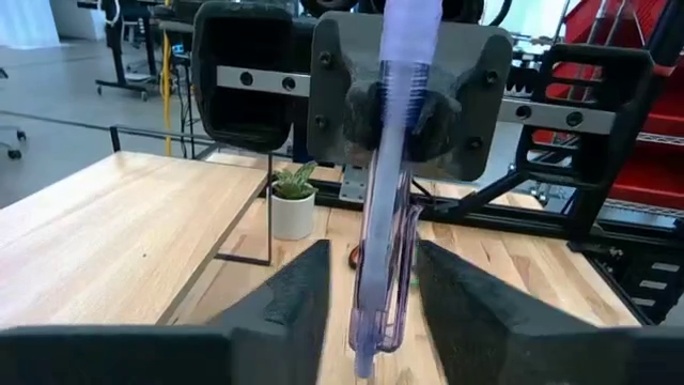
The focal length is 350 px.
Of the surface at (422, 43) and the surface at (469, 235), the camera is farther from the surface at (469, 235).
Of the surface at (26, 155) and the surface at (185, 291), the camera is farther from the surface at (26, 155).
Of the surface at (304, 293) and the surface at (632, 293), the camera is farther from the surface at (632, 293).
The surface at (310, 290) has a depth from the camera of 2.9 inches.
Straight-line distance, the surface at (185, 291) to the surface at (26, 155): 121.6 inches.
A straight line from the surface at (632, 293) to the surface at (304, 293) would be 33.7 inches long.
